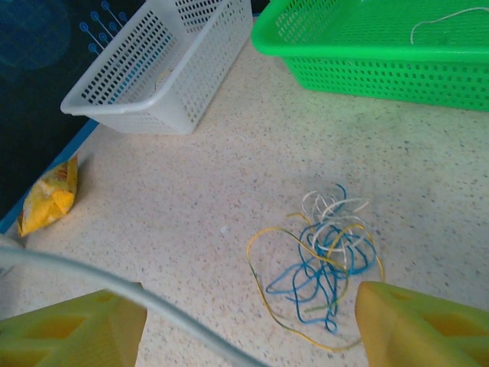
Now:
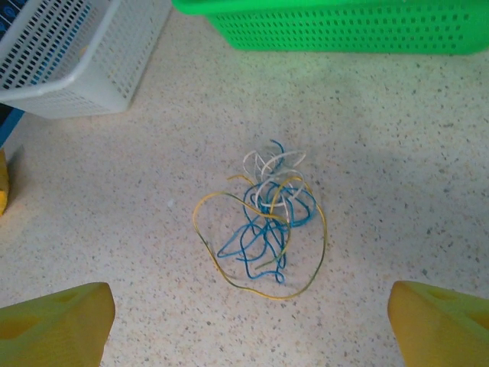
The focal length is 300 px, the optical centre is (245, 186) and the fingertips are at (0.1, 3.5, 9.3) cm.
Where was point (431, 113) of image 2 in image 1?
out of view
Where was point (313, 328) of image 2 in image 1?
out of view
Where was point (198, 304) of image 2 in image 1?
[240, 337]
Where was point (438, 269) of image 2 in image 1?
out of view
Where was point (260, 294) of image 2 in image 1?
[307, 339]
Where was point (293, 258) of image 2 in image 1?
[345, 308]
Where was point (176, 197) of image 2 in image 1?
[230, 224]
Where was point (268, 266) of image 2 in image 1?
[319, 311]
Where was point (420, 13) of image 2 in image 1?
out of view
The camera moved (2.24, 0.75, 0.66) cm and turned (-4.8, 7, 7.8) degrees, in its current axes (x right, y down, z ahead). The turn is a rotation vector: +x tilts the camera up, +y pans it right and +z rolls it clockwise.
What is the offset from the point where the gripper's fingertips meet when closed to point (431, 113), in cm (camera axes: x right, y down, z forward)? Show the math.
Match in image 1: out of view, so can't triangulate
Depth ~ 26.5 cm
Right of the camera ~ 16.6 cm
Down from the camera ~ -6.5 cm
From the fingertips = (right, down, depth) - fingertips = (16.6, -6.5, 26.5) - (0.1, 3.5, 9.3) = (16.5, -10.0, 17.2) cm
Would closing now pinch that exact spot? no
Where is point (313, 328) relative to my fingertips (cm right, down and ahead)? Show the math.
Match in image 1: out of view, so can't triangulate
Depth ~ 23.2 cm
Right of the camera = (x - centre x) * depth / focal length = (313 - 245) * 23.2 / 300 = 5.3 cm
Down from the camera = (y - centre y) * depth / focal length = (328 - 186) * 23.2 / 300 = 11.0 cm
From the fingertips = (right, down, depth) - fingertips = (5.3, 11.0, 23.2) - (0.1, 3.5, 9.3) = (5.2, 7.5, 13.9) cm
Would closing now pinch that exact spot? no
